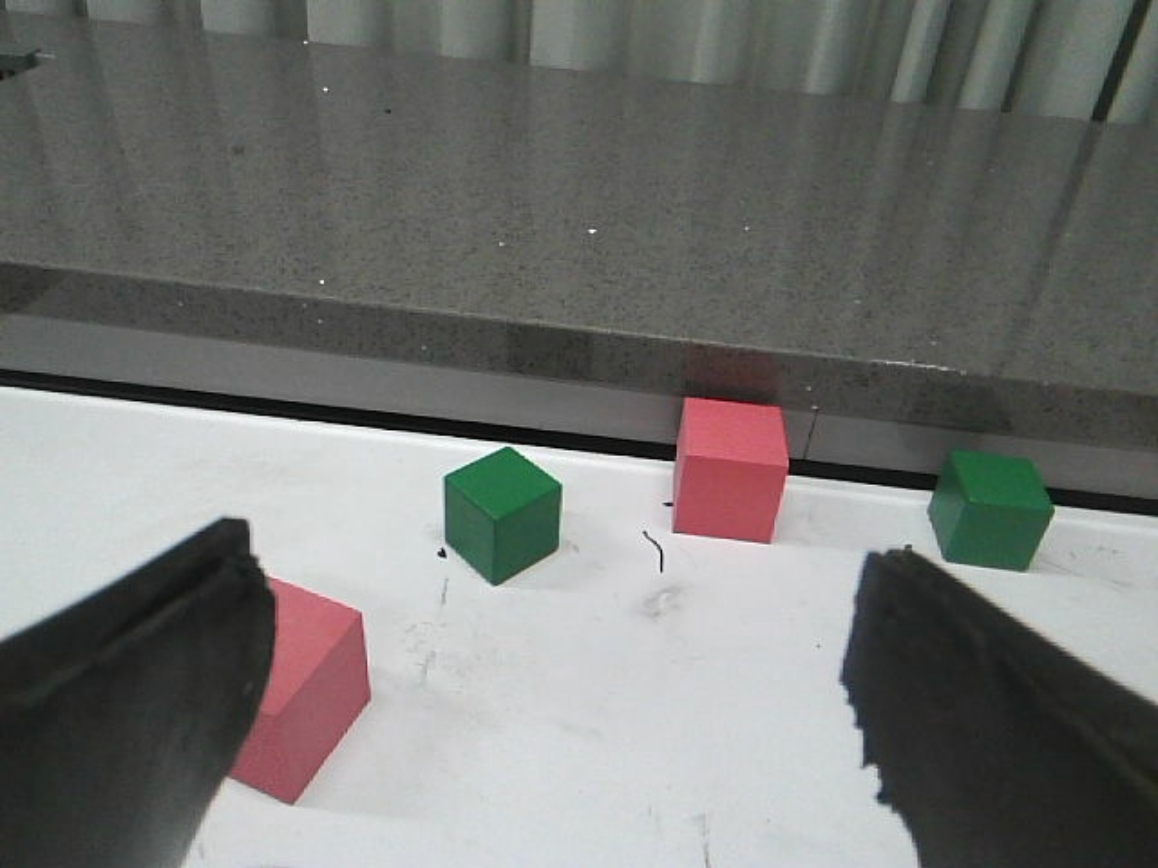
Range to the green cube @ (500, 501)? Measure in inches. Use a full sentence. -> From where the picture was taken, the green cube @ (500, 501) is about 18.9 in away.
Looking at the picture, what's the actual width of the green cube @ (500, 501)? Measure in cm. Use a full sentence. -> From the image, the width of the green cube @ (500, 501) is estimated at 7.3 cm.
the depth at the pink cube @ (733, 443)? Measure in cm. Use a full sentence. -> The distance from the camera to the pink cube @ (733, 443) is 51.7 cm.
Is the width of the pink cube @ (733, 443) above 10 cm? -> no
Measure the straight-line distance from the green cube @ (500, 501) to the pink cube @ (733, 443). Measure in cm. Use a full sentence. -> The real-world distance between the green cube @ (500, 501) and the pink cube @ (733, 443) is approximately 14.1 cm.
